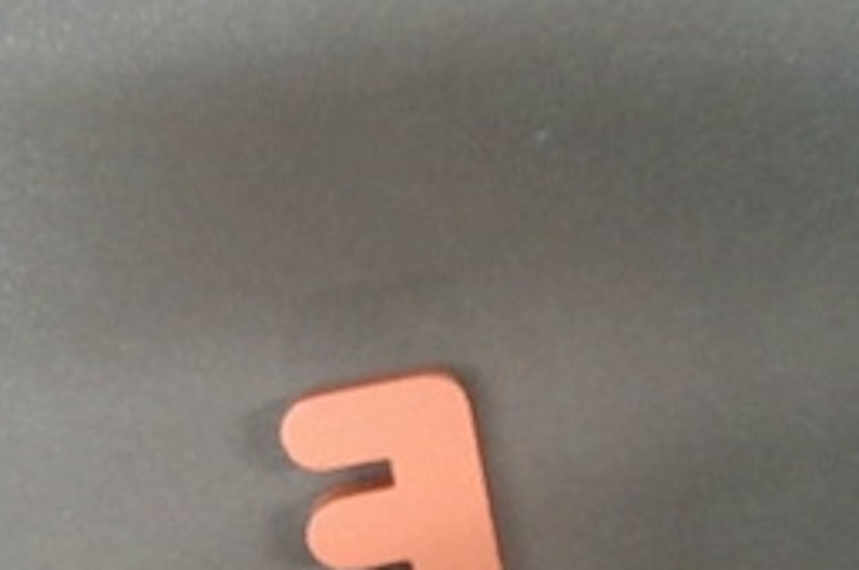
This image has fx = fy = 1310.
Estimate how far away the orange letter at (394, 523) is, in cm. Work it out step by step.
Real size ~ 2.0 cm
Edges: (310, 541), (487, 505)
Size in pixels = sqrt((487 - 310)**2 + (541 - 505)**2) = 181 px
Depth = focal length * real size / size in pixels = 1310 * 2.0 / 181 = 14.5 cm
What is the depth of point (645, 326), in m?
0.145
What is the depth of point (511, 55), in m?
0.139
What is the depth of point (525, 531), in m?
0.149
